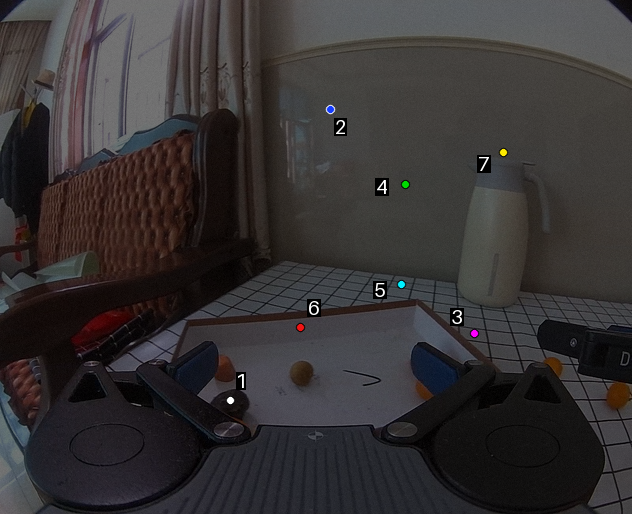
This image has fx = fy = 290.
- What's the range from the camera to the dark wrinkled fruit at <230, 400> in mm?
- 248 mm
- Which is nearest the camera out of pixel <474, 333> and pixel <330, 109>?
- pixel <474, 333>
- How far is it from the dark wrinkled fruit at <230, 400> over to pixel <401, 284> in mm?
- 448 mm
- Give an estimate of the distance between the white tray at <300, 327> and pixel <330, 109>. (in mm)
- 524 mm
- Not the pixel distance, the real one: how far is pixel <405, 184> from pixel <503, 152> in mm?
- 240 mm
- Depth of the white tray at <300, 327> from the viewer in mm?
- 393 mm
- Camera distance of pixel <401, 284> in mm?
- 603 mm
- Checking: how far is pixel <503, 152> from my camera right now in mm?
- 501 mm
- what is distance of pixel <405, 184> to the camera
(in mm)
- 617 mm
